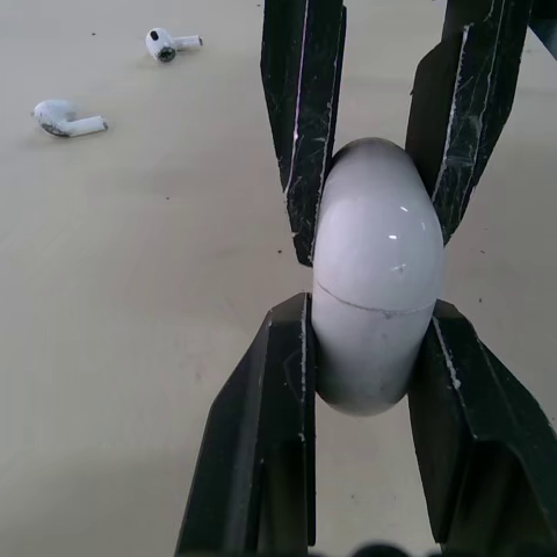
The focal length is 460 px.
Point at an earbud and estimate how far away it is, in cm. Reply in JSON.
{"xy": [56, 115], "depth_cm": 19.7}
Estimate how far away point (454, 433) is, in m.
0.062
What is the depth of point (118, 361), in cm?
13.1
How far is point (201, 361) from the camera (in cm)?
13.1
